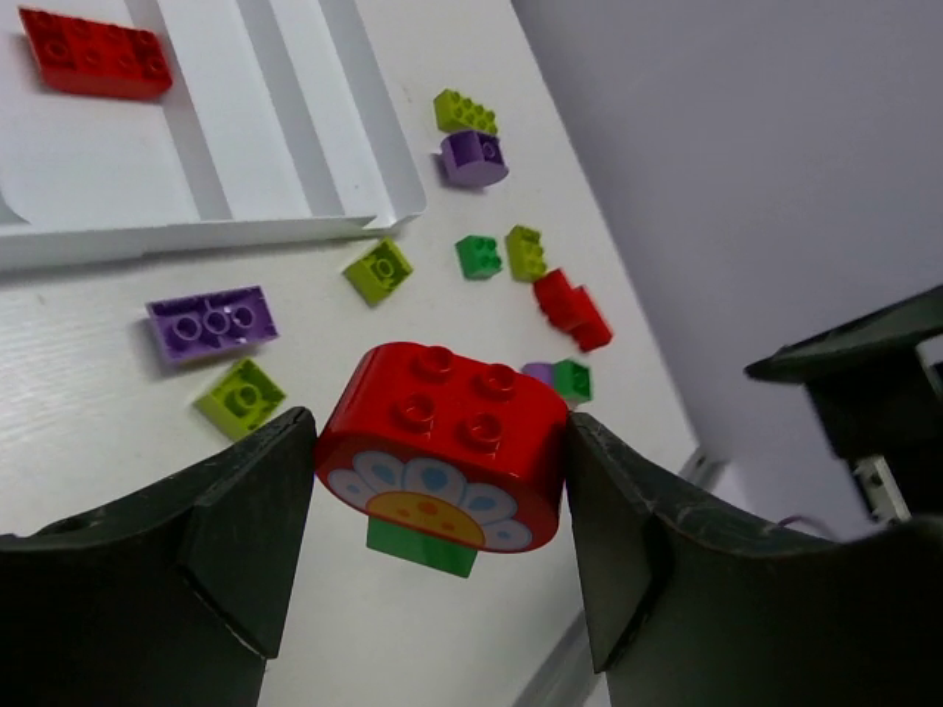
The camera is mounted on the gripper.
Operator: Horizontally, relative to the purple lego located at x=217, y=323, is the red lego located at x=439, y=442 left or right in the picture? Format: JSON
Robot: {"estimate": "right"}
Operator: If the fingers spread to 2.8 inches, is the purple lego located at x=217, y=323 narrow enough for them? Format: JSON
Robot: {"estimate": true}
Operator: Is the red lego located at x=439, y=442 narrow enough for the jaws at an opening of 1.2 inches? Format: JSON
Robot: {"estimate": false}
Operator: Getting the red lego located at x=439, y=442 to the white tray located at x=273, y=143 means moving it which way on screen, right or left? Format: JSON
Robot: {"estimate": "left"}
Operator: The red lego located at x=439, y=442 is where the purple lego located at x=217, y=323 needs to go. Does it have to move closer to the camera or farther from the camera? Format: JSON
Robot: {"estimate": "closer"}
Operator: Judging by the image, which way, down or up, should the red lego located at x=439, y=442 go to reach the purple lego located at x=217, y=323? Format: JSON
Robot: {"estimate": "up"}
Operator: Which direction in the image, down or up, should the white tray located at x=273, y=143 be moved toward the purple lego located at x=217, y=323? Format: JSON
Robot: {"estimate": "down"}
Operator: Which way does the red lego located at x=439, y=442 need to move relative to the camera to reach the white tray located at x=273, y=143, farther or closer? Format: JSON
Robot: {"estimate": "farther"}
